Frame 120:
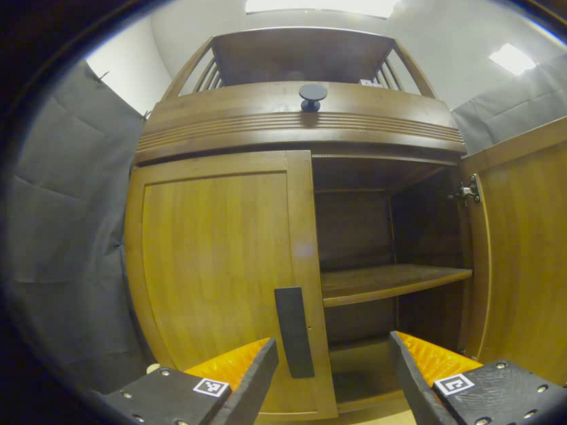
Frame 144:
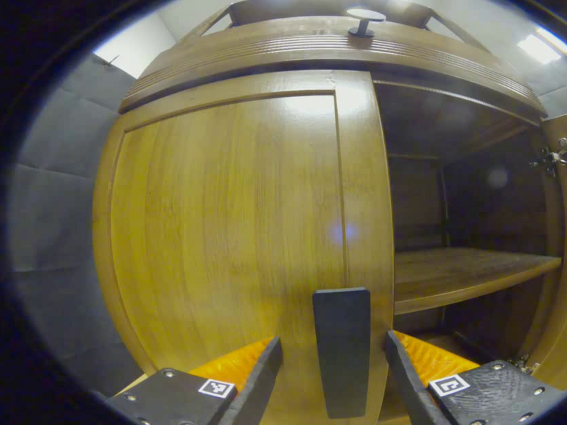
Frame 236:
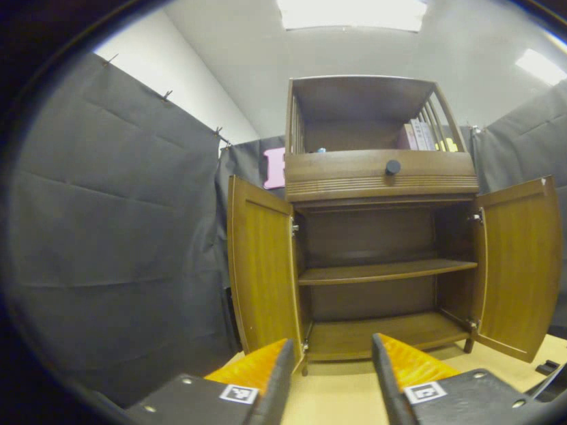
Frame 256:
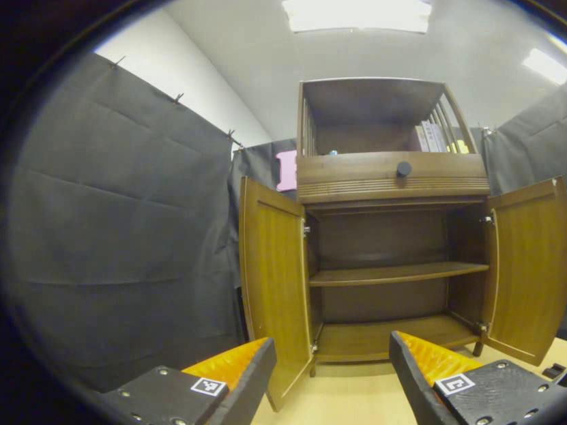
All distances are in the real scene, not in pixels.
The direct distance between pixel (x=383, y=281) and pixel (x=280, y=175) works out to 162.0 cm.
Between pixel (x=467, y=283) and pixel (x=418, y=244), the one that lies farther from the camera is pixel (x=418, y=244).
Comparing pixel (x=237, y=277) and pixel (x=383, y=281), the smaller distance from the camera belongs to pixel (x=383, y=281).
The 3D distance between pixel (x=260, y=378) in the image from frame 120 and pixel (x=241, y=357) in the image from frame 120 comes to 1.8 cm.
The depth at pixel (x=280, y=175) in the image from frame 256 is 201.0 cm.
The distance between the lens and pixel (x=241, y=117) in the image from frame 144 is 14.3 cm.
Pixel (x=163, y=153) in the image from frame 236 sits 149.8 cm from the camera.
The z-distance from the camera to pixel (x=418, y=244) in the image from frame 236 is 85.0 cm.
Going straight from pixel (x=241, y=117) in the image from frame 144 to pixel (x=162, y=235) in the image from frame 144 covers 10.9 cm.
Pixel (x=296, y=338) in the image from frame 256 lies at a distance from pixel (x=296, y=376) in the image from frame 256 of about 13.6 cm.
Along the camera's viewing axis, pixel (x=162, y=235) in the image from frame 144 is 14.2 cm out.
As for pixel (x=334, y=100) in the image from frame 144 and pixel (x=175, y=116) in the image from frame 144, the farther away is pixel (x=175, y=116) in the image from frame 144.
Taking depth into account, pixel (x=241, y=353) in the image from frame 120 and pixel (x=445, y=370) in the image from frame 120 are 11.1 cm apart.
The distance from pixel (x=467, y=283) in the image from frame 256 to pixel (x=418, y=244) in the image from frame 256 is 31.5 cm.
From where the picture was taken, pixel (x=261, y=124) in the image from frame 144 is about 14.0 cm away.
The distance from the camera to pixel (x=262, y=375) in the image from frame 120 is 9.1 cm.
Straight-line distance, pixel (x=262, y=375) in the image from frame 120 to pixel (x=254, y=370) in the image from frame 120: 1.3 cm.
